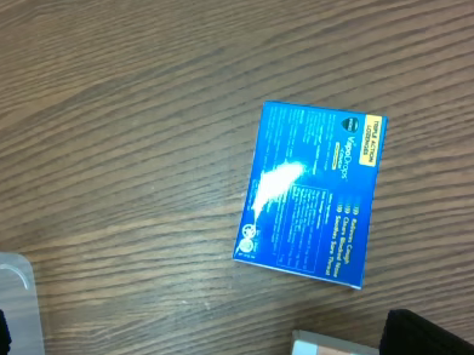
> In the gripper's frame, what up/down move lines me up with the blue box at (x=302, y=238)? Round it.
7 centimeters down
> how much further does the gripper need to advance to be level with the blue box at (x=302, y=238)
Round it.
approx. 15 centimeters
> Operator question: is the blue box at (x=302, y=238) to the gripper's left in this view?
no
